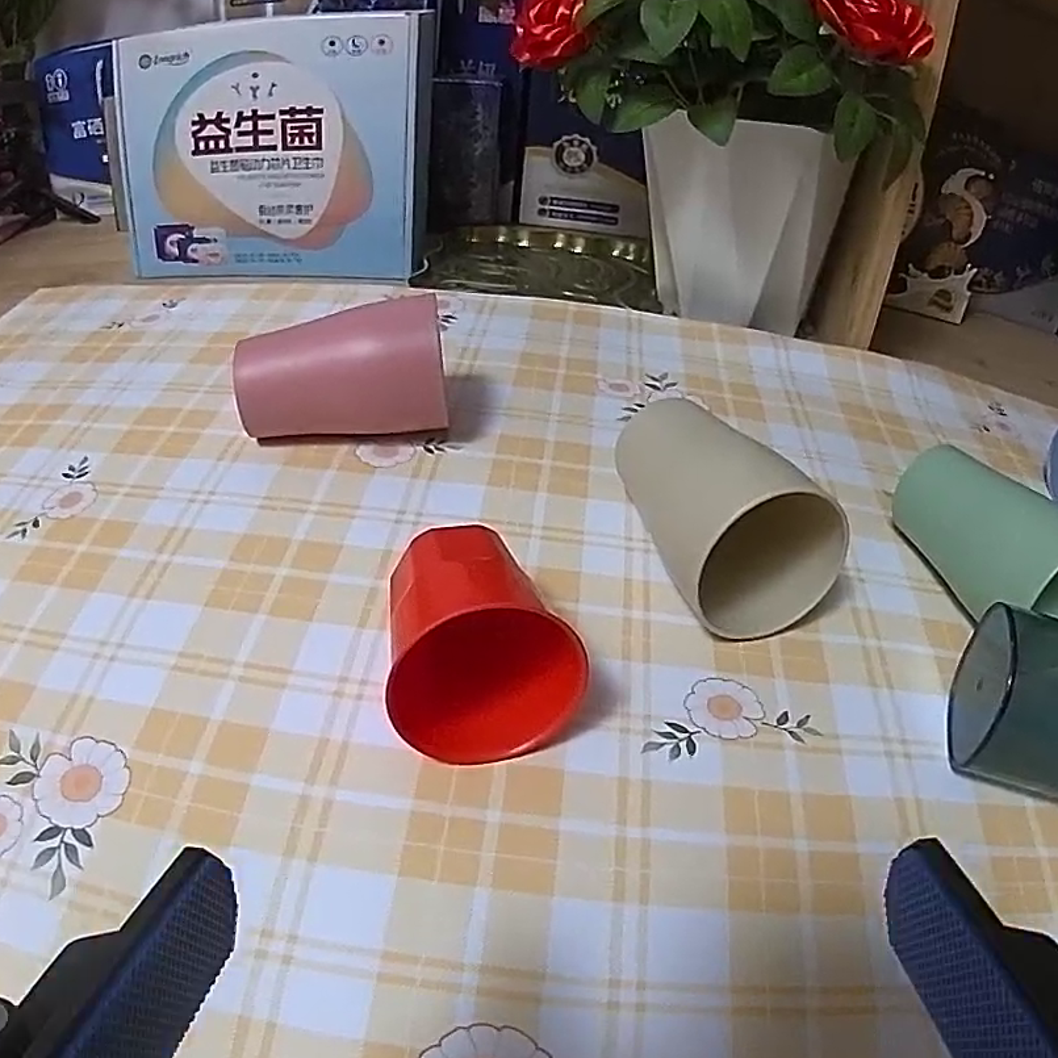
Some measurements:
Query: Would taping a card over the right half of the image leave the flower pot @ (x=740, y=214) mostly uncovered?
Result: no
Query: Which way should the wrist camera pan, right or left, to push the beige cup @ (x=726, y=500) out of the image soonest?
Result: left
